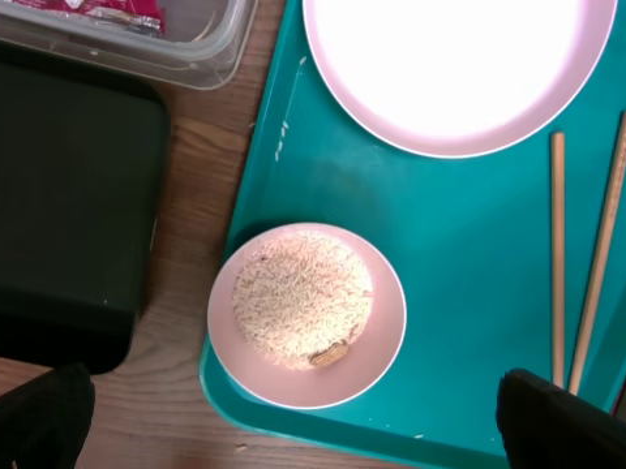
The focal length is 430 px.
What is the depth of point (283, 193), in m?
0.288
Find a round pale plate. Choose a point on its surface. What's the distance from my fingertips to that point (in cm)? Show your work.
Where the fingertips would meet: pixel (293, 386), depth ≈ 9.5 cm
Round pale plate: pixel (454, 73), depth ≈ 27.3 cm
Forward = object depth - fingertip depth = 27.3 - 9.5 = 17.8 cm
Right of the fingertips ≈ 10.3 cm
Down from the fingertips ≈ -13.9 cm
Distance = √(forward² + right² + down²) = √(17.8² + 10.3² + (-13.9)²) = 24.8 cm
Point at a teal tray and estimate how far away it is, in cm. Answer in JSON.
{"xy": [454, 215], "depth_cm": 29.3}
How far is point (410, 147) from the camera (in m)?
0.269
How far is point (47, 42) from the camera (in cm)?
26.2
